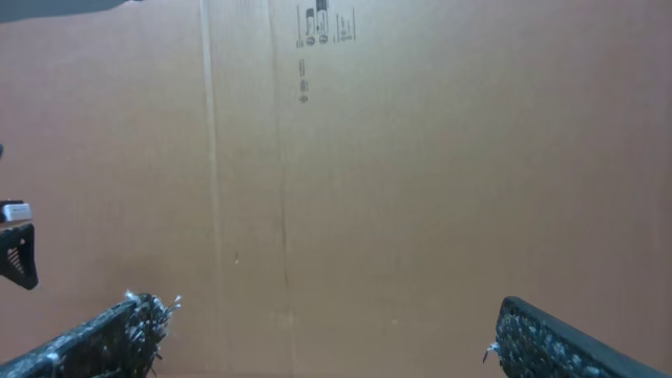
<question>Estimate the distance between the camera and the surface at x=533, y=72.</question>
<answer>About 53.8 cm from the camera.</answer>
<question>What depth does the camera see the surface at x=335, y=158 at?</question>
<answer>Close to 60.4 cm.</answer>
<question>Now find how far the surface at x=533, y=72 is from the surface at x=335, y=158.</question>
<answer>My estimate is 34.8 cm.</answer>
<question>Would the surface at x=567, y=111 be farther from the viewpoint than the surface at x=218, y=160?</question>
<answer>no</answer>
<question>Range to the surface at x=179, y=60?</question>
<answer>65.5 cm.</answer>
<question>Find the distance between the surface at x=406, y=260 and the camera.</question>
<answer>Depth: 58.7 cm.</answer>
